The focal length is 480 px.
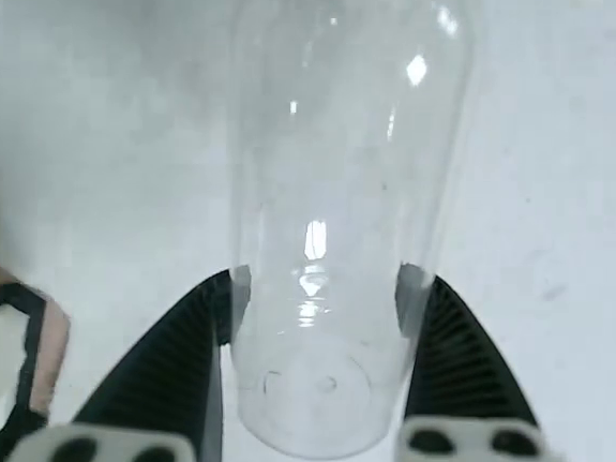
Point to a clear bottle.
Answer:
(344,136)

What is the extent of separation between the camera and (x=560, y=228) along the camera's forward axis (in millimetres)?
207

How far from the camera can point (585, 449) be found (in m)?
0.251

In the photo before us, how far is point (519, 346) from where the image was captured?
0.746 ft

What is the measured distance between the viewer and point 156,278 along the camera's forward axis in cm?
21.5

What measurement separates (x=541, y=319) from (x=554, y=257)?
0.031 m

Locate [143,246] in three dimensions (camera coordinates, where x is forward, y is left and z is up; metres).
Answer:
(0.212, 0.071, -0.007)

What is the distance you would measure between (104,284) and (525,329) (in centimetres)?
19.3

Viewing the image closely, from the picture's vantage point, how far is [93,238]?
212 mm

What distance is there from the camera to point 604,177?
7.93 inches

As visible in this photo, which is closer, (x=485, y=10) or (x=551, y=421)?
(x=485, y=10)

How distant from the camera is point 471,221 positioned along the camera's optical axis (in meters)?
0.203

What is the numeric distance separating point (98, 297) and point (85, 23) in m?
0.113

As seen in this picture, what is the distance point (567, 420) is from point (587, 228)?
0.346 ft

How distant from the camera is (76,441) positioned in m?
0.074

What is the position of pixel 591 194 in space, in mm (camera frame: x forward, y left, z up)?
(203, -121, 16)
